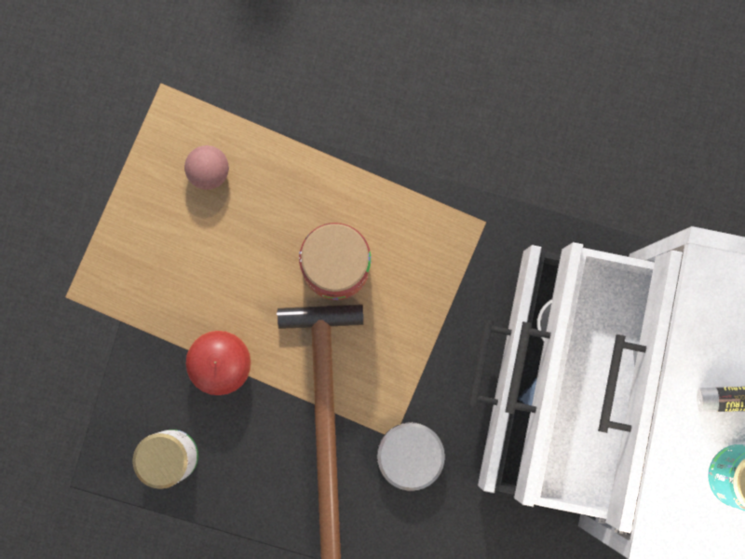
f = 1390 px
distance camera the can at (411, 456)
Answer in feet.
5.8 ft.
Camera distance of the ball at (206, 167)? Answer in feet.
5.8 ft.
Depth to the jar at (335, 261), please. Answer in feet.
5.5 ft.
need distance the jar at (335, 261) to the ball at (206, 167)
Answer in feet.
0.7 ft.
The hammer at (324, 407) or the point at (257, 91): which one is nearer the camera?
The hammer at (324, 407).
